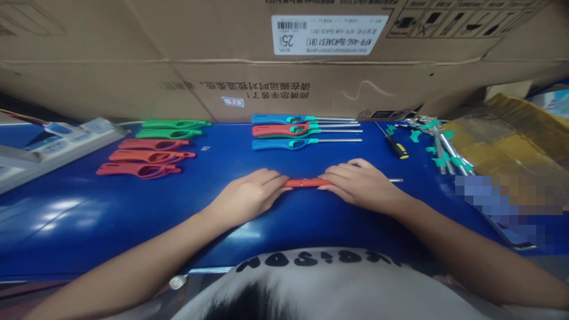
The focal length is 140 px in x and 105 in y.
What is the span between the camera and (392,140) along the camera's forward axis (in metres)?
0.345

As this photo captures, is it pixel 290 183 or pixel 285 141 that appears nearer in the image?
pixel 290 183

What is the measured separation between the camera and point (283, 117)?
35.1 cm

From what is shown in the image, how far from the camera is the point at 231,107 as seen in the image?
332mm

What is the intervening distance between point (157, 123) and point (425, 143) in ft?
2.237

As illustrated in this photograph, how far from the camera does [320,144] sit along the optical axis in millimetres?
344

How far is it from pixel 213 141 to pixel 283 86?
227mm

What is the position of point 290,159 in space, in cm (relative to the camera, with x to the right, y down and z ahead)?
(0.2, -0.2, 33.4)

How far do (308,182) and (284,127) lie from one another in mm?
180

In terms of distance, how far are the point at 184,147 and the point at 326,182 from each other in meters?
0.329

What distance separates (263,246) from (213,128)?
365 millimetres

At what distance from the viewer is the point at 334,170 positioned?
0.821 ft

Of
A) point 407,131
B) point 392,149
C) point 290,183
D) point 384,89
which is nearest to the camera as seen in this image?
point 290,183

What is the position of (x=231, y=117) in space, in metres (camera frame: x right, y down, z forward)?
(-0.147, -0.144, 0.362)

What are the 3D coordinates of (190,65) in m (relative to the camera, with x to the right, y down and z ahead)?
(-0.162, -0.205, 0.235)

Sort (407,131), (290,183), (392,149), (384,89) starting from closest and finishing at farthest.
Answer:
(290,183) < (384,89) < (392,149) < (407,131)

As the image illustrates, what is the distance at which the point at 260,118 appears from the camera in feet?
1.131

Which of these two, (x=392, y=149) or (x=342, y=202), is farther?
(x=392, y=149)

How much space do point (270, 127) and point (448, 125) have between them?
445 mm

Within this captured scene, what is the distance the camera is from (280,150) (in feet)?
1.108

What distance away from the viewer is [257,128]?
328mm

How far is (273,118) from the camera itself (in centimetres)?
34.5
